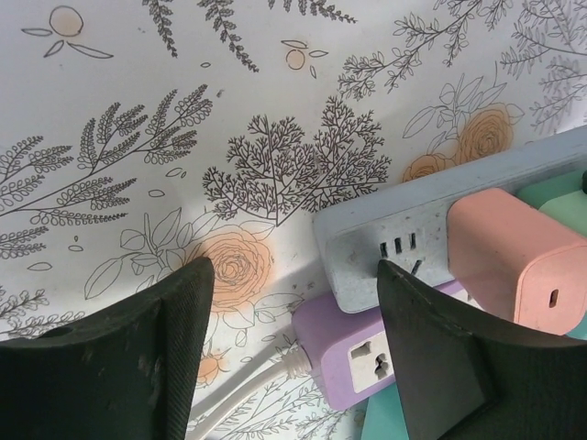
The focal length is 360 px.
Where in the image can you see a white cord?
[248, 385]

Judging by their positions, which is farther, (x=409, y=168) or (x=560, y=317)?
(x=409, y=168)

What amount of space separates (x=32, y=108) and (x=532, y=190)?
6.95 inches

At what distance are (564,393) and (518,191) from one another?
113 mm

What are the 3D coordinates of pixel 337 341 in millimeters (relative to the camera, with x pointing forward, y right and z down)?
(160, 21, 54)

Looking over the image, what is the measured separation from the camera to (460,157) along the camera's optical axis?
186 mm

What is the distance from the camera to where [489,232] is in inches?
4.79

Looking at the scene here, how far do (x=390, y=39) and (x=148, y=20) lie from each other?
0.093 meters

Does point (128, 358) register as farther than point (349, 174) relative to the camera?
No

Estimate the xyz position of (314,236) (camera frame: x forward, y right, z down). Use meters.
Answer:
(0.169, 0.011, 0.008)

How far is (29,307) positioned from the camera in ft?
0.431

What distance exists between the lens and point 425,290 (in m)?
0.105

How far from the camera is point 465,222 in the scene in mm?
132

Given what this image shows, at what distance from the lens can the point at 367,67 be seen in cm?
14.7

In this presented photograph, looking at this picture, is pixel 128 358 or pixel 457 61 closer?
pixel 128 358

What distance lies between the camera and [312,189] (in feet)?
0.521

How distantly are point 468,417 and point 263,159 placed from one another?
108 millimetres

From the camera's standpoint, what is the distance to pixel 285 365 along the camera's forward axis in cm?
17.9
